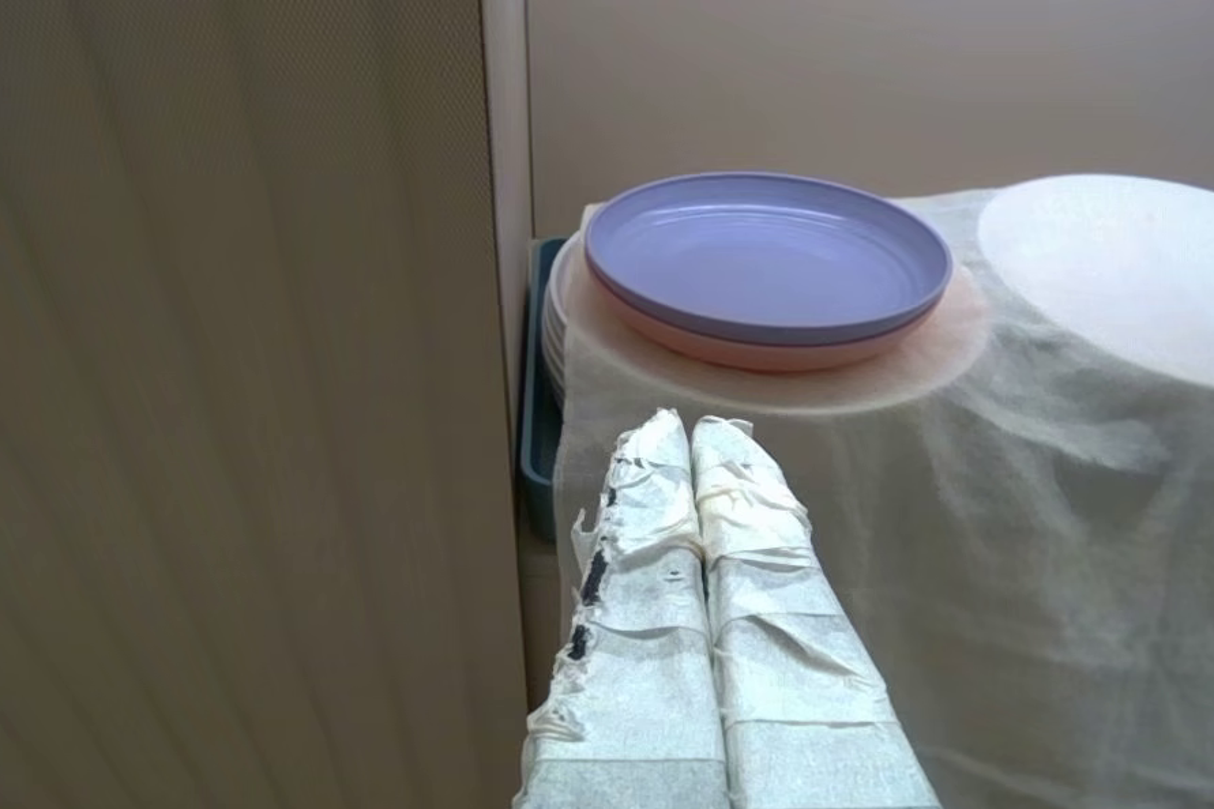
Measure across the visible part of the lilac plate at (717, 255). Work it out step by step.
Real span ≈ 20.0 cm
Edges: (584, 246), (951, 272)
Span in the image = √((951 − 584)² + (272 − 246)²) = 368 px
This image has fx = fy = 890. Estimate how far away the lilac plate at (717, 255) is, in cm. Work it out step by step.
Distance from the camera = focal length × real span ÷ span in the image = 890 × 20.0 ÷ 368 = 48.4 cm
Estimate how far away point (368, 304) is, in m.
0.329
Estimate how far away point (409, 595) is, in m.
0.439
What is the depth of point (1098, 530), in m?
0.455
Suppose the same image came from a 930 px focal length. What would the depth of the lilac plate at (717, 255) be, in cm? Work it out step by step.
Distance from the camera = focal length × real span ÷ span in the image = 930 × 20.0 ÷ 368 = 50.5 cm
